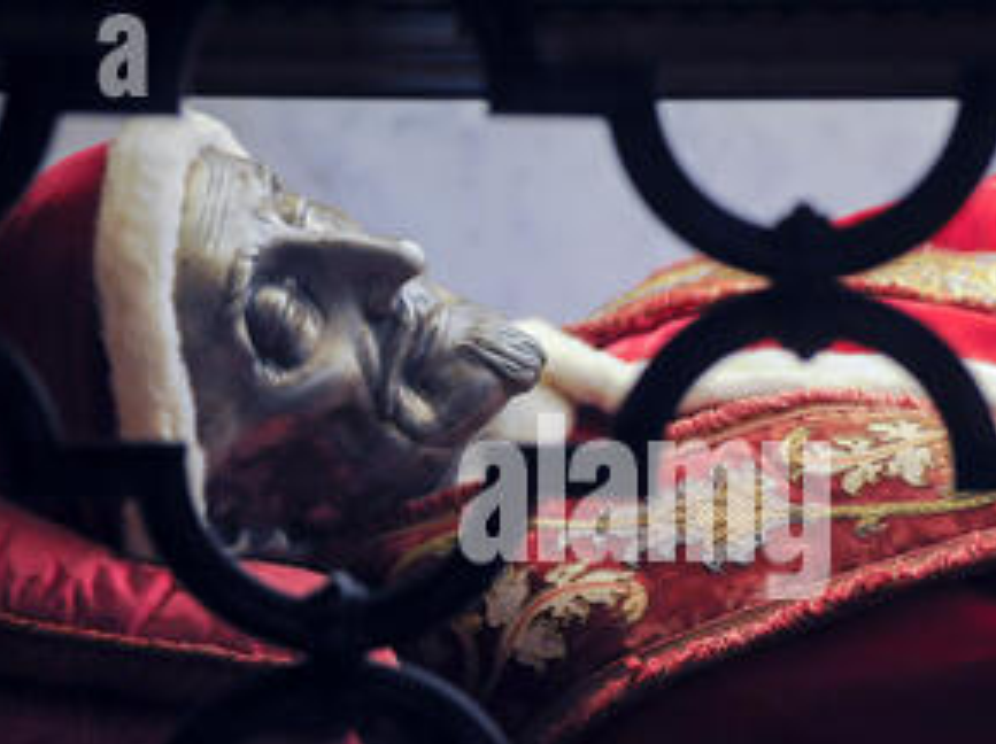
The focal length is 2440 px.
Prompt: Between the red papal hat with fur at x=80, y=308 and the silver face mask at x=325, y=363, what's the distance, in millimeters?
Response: Just about 133 millimeters.

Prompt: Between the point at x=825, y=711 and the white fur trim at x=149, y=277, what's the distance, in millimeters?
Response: Just about 409 millimeters.

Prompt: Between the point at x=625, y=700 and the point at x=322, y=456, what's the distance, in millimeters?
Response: Just about 272 millimeters.

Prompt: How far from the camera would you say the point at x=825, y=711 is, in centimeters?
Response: It's about 110.4 centimeters away.

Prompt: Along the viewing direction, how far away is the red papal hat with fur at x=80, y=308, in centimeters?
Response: Approximately 122.5 centimeters.

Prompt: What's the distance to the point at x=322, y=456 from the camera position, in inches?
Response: I'd estimate 51.9 inches.

